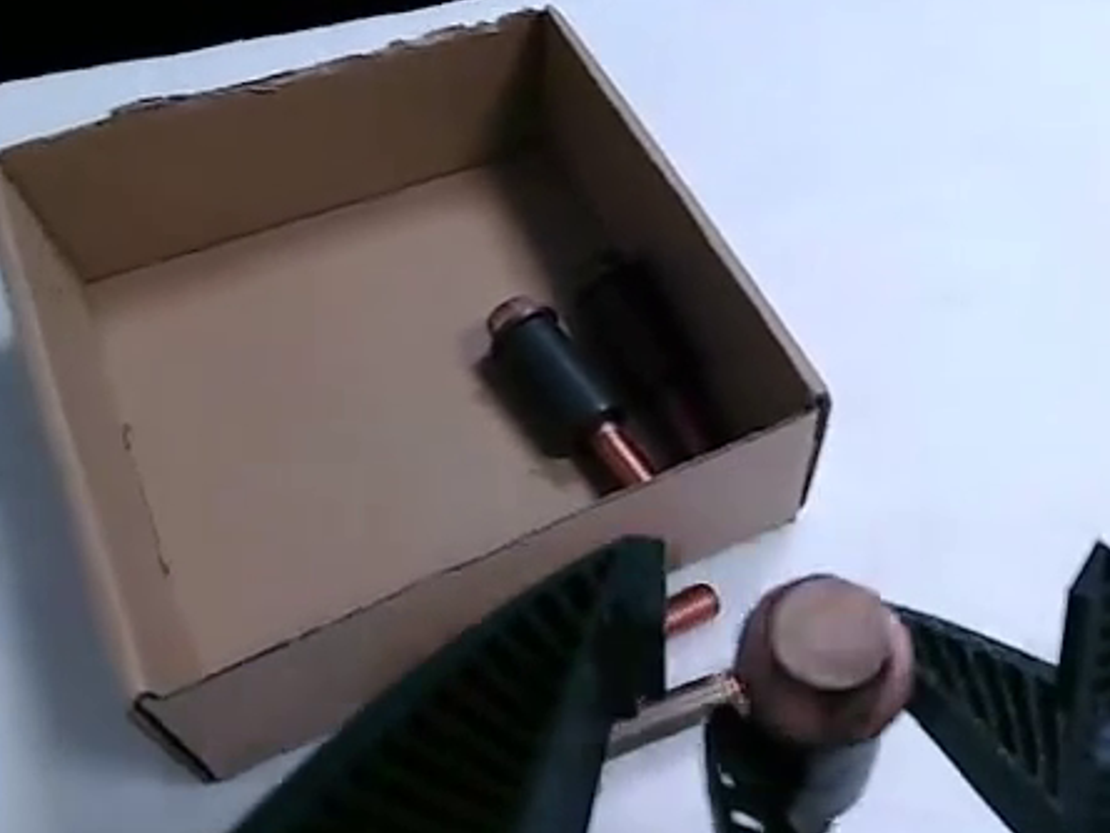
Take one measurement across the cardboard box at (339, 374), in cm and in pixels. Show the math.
Real span ≈ 14.3 cm
Edges: (65, 482), (711, 230)
Span in the image = √((711 - 65)² + (482 - 230)²) = 693 px
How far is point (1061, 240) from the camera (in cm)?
33.4
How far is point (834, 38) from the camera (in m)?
0.369
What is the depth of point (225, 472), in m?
0.268
